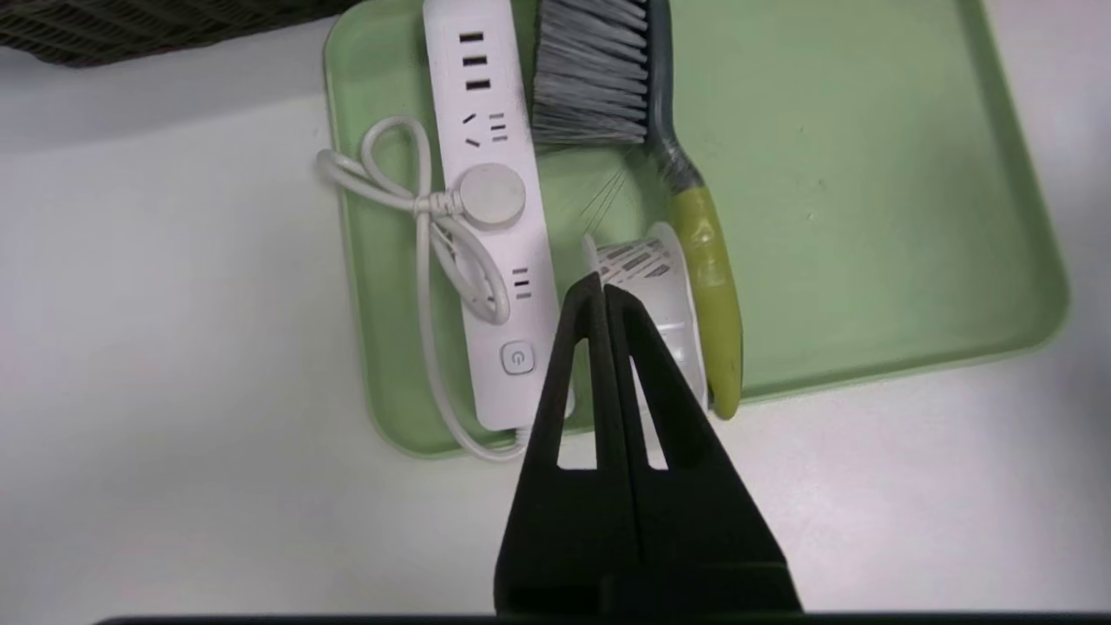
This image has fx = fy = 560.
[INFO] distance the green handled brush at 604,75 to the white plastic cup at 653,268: 0.116 meters
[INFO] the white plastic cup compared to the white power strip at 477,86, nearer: the white plastic cup
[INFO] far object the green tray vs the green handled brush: the green tray
